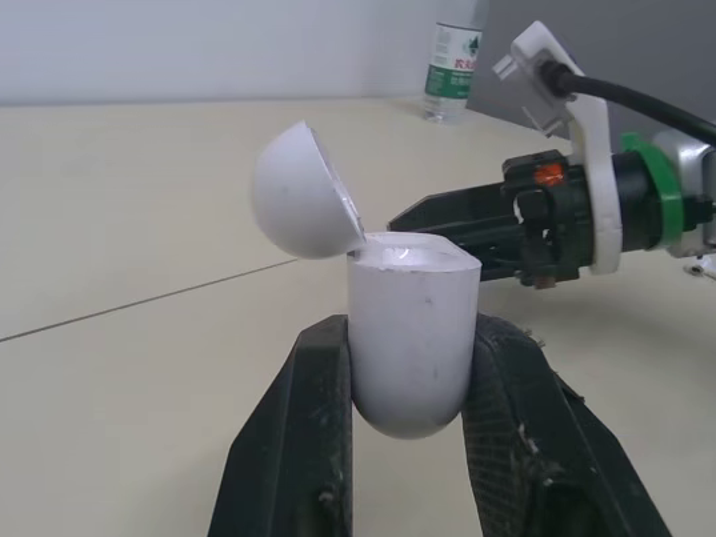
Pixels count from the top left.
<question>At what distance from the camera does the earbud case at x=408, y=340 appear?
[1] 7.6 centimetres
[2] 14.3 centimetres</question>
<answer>[1]</answer>
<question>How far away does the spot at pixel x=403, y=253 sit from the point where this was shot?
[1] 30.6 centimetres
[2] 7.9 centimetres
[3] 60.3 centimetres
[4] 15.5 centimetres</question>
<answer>[2]</answer>
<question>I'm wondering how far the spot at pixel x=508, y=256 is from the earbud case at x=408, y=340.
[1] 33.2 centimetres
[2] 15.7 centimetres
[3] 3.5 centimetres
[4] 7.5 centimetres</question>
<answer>[2]</answer>
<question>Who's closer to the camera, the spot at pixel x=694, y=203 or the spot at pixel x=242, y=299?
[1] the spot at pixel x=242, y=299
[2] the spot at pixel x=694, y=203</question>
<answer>[2]</answer>
